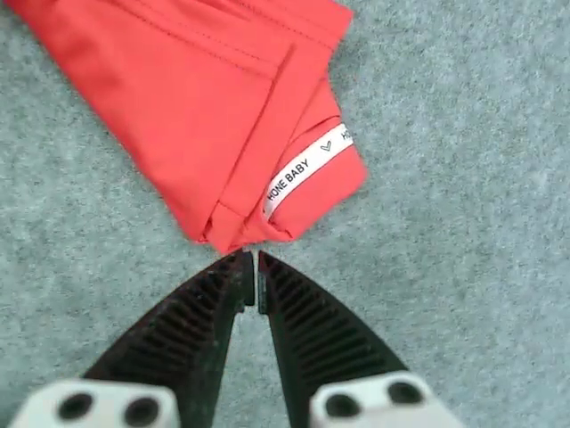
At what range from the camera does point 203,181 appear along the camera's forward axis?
0.600 feet

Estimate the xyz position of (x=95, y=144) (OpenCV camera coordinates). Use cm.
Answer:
(-9.2, -3.2, 20.3)

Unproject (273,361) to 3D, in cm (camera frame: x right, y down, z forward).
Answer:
(-0.4, 10.1, 26.8)

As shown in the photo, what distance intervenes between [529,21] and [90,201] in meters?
0.255

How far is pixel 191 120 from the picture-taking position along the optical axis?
0.178 meters

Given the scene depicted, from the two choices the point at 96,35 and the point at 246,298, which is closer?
the point at 246,298

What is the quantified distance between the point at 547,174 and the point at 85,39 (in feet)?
0.865

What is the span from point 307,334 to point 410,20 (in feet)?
0.599

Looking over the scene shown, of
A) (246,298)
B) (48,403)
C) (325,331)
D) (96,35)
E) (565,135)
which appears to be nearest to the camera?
(48,403)

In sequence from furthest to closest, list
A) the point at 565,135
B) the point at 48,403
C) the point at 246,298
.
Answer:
the point at 565,135 > the point at 246,298 > the point at 48,403

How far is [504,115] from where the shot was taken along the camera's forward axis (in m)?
0.235

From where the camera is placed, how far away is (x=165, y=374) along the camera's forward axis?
0.084 m

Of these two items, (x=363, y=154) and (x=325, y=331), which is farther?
(x=363, y=154)

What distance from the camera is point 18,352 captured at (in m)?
0.235

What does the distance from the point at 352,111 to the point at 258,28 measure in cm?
7.5

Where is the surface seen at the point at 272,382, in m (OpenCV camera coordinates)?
(-0.005, 0.117, 0.274)

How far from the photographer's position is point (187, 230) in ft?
0.656

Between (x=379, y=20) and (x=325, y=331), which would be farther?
(x=379, y=20)

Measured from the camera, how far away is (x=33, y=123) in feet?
0.637

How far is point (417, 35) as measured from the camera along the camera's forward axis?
21.5 centimetres

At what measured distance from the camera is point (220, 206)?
188 millimetres

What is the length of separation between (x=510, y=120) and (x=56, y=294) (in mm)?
277

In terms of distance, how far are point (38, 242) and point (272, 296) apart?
0.531 feet
